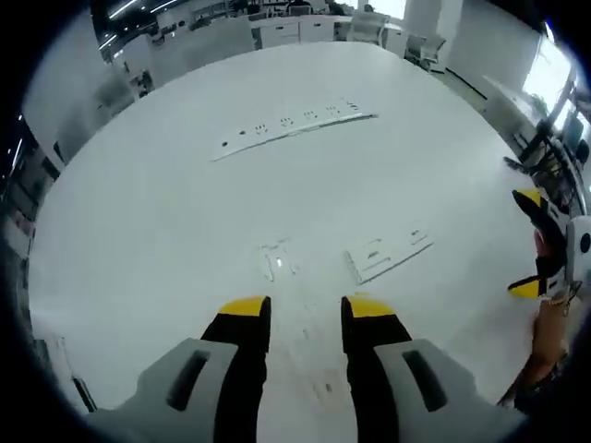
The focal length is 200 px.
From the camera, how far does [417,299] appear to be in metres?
0.118

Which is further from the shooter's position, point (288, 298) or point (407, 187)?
point (407, 187)

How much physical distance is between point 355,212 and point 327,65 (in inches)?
14.85

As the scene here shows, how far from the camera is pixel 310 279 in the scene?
132 millimetres

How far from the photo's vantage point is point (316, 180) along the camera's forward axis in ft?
0.564

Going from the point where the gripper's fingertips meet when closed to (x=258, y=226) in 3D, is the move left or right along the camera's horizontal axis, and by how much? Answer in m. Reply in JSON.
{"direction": "left", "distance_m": 0.033}

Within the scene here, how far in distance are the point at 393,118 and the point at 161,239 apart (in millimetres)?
311

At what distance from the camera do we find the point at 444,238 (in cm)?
13.9

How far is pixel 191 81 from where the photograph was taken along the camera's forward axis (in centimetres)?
36.3

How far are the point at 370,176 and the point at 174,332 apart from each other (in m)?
0.219

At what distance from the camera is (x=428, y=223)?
14.7 cm

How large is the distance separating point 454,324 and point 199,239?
224 millimetres

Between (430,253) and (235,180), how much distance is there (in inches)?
7.32

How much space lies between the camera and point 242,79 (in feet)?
1.010

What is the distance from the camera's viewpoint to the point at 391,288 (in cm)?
12.5

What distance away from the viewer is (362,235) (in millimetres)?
145

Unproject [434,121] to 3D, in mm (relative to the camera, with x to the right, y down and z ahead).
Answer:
(205, -154, 224)

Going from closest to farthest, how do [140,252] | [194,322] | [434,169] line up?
[194,322] < [140,252] < [434,169]

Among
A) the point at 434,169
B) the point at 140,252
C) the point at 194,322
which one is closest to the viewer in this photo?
the point at 194,322

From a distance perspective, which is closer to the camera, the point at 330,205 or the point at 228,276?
the point at 228,276

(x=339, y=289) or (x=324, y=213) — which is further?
(x=324, y=213)

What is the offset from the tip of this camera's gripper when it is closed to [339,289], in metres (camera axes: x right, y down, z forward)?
(0.028, -0.003, 0.003)

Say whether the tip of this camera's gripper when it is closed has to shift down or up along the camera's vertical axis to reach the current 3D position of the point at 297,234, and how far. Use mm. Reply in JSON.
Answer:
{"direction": "up", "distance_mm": 39}

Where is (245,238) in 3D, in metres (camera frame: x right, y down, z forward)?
(-0.045, 0.014, 0.149)

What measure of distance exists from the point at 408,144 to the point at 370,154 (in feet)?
0.196

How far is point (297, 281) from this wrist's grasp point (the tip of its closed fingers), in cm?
1.1

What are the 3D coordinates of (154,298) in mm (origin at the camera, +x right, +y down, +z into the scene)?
(-129, 68, 125)
